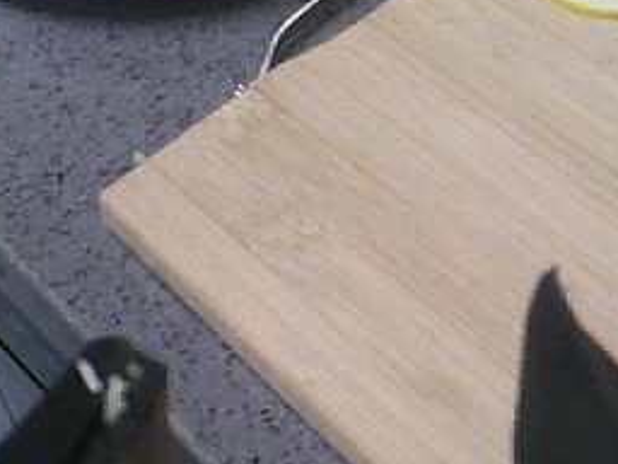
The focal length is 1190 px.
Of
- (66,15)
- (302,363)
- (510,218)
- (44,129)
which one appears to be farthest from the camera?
(66,15)

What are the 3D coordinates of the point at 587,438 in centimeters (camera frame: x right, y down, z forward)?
(2.1, 1.5, 9.2)

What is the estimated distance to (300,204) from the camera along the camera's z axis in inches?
14.37

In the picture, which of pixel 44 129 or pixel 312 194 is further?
pixel 44 129

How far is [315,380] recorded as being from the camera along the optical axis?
0.332 m

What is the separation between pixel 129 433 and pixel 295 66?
1.005 feet

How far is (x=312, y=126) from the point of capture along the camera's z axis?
38.3cm

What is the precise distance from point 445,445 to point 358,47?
0.477ft

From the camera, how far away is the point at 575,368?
102 mm

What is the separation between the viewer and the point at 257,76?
419mm

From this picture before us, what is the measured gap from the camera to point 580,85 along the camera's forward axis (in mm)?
390

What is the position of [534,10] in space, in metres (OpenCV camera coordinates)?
(0.079, -0.077, 0.410)

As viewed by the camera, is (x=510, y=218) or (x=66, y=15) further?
(x=66, y=15)

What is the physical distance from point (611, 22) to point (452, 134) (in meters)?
0.076

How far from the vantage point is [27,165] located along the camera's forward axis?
39.7cm

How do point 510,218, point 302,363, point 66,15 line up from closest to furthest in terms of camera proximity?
point 302,363
point 510,218
point 66,15

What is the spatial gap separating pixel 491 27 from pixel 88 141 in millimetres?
144

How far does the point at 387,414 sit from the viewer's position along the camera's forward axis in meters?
0.325

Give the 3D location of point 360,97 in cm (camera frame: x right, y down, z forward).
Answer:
(1.7, -4.4, 39.0)

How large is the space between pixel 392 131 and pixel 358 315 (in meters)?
0.069

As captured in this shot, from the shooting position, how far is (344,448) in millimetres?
330

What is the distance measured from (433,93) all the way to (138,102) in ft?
0.339
